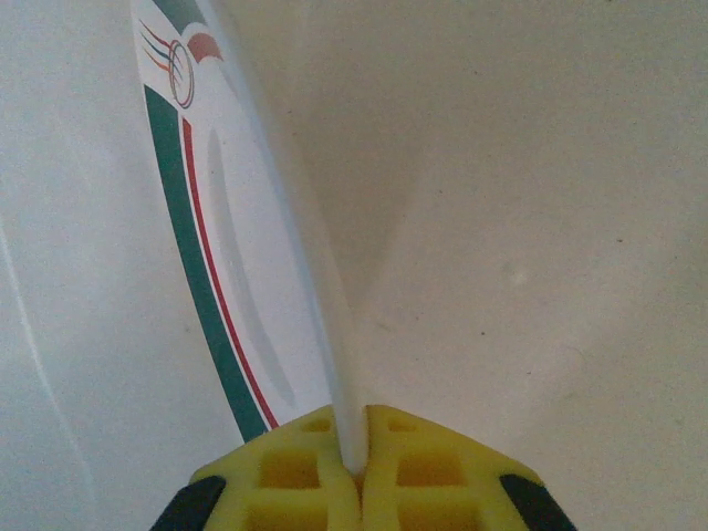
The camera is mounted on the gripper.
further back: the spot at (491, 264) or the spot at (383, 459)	The spot at (491, 264)
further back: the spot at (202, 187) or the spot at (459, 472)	The spot at (202, 187)
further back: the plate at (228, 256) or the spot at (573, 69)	The plate at (228, 256)
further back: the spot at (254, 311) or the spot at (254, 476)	The spot at (254, 311)
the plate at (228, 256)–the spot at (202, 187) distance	3.0 cm
